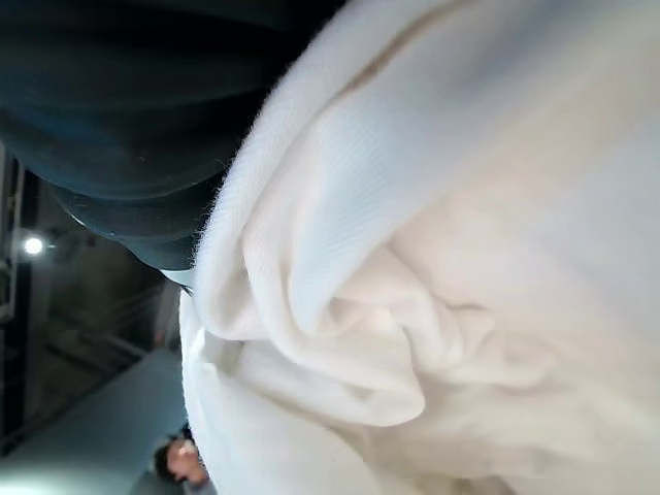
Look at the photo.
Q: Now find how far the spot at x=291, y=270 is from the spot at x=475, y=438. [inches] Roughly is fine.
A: 3
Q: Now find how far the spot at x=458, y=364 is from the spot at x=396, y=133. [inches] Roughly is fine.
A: 3
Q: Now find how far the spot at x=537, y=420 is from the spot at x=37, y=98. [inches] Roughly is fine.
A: 6
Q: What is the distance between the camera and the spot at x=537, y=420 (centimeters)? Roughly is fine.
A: 10
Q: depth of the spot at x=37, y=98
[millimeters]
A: 45
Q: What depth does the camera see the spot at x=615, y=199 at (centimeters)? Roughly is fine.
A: 7
